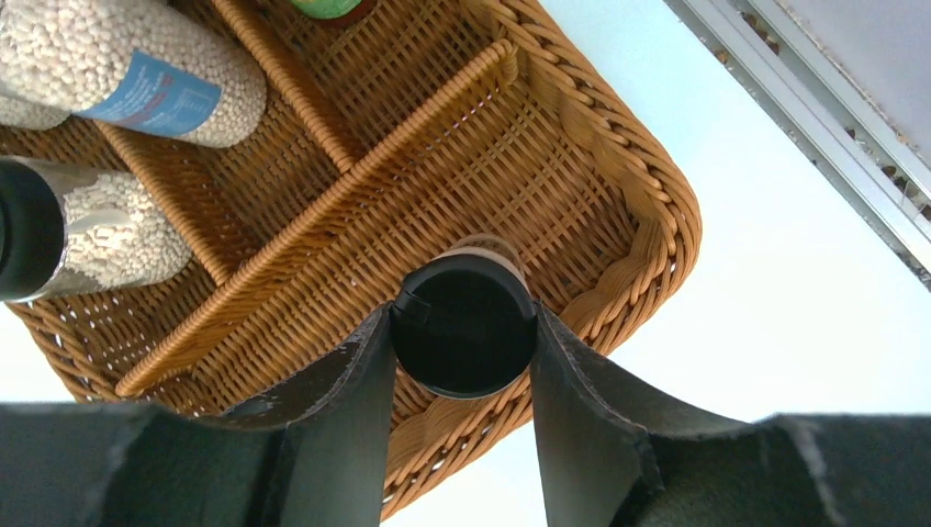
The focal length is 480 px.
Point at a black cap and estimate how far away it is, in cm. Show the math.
Pixel: (30, 211)
Edges: (32, 170), (32, 293)
Size in the image = 293 - 170 = 123 px
Actual size ≈ 5.2 cm
Distance from the camera = focal length · actual size / size in the image = 480 · 5.2 / 123 = 20.3 cm
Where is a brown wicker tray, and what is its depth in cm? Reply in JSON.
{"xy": [360, 186], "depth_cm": 21.5}
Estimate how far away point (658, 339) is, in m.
0.252
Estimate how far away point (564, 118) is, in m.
0.224
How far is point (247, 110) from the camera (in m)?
0.255
